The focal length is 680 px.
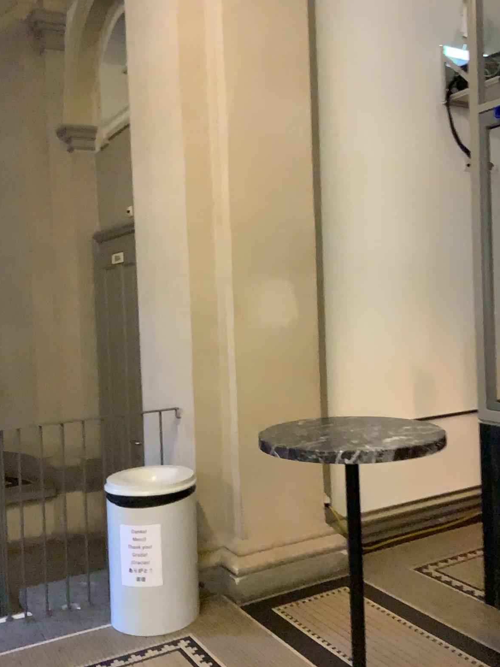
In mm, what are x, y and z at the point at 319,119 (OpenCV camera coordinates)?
(441, -1343, 4274)

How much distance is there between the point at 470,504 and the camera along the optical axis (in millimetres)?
4731

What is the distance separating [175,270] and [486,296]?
5.51 feet

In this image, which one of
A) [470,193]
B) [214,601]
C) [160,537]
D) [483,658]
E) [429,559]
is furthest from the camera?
[470,193]

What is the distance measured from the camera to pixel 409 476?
15.0ft

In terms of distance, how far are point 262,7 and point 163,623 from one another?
3261 millimetres

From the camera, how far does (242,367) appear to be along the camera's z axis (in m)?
3.74

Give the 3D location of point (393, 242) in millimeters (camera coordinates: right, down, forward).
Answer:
(976, -621, 4609)

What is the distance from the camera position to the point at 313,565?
388 cm

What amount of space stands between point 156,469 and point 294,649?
1.09 metres

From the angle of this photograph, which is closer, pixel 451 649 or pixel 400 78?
pixel 451 649

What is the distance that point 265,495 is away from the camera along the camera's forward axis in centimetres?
383

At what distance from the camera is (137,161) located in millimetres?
4381

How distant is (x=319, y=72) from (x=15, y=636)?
3.60 metres

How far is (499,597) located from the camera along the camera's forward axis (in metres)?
3.41

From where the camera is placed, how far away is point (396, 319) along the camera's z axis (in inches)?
182

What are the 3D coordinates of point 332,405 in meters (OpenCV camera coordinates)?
(0.53, 0.46, 4.38)

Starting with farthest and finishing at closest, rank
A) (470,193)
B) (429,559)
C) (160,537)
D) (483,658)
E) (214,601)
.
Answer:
(470,193)
(429,559)
(214,601)
(160,537)
(483,658)

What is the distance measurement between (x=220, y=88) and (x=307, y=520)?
8.12 ft

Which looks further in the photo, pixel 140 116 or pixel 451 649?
pixel 140 116

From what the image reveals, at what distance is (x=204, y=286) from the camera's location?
378cm

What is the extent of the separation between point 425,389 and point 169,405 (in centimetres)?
184

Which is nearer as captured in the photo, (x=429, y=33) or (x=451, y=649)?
(x=451, y=649)
